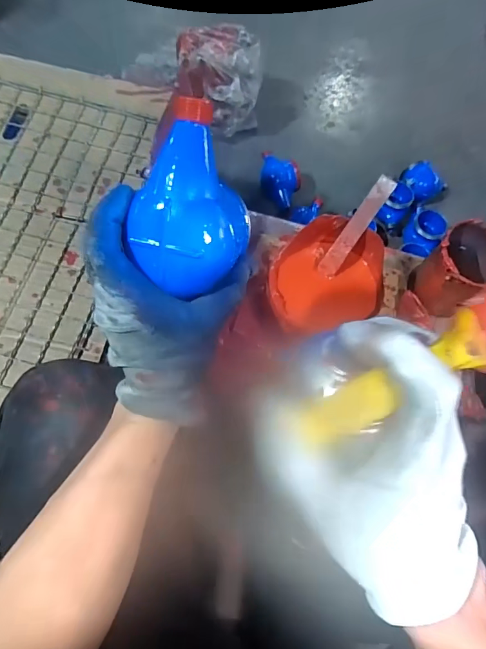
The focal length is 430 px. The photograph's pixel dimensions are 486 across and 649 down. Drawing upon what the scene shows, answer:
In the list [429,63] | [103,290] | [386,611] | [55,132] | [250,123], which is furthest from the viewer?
[429,63]

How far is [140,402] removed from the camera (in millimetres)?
313

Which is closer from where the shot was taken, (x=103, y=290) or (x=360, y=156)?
(x=103, y=290)

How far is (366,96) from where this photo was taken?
48.45 inches

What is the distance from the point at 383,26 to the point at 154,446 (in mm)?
1673

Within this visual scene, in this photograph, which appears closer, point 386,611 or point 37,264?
point 386,611

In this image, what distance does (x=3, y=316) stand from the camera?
0.549 m

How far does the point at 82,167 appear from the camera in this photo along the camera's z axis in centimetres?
64.0

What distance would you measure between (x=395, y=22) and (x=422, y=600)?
5.681 feet

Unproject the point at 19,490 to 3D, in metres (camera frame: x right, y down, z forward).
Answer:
(-0.169, 0.125, 0.322)

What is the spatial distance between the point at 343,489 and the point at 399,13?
172.7 cm

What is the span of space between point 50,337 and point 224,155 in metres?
0.715

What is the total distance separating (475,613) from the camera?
22.5 cm

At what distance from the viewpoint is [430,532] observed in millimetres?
225

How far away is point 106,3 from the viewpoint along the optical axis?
1.235 metres

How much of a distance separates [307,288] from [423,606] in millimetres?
422

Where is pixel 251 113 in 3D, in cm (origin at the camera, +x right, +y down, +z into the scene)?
(2.3, -54.4, 110.5)

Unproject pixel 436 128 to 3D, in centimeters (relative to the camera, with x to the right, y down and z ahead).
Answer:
(55.7, -56.2, 122.7)

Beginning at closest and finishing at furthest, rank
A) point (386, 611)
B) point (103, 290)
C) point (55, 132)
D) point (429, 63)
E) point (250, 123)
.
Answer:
point (386, 611)
point (103, 290)
point (55, 132)
point (250, 123)
point (429, 63)

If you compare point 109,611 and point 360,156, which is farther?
point 360,156

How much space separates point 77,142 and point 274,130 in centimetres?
63.4

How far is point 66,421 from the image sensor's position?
1.084 feet

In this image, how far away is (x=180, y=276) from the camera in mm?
288
